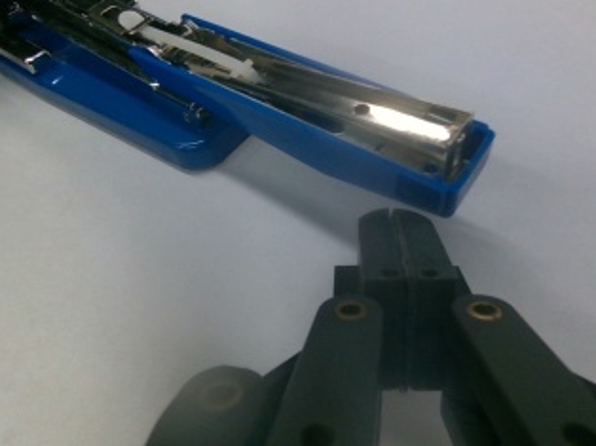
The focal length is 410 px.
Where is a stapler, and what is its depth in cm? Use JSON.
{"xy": [183, 84], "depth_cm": 12.8}
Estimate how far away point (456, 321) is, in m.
0.067
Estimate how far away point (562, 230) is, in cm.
12.5
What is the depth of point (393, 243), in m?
0.087
